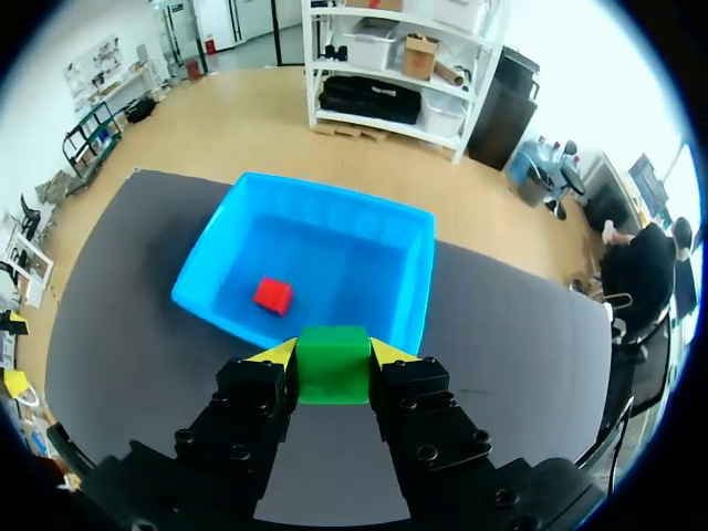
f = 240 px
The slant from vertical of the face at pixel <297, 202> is 5°.
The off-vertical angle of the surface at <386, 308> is 88°.
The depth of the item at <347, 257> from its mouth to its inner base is 7.1 centimeters.
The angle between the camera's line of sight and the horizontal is 64°.
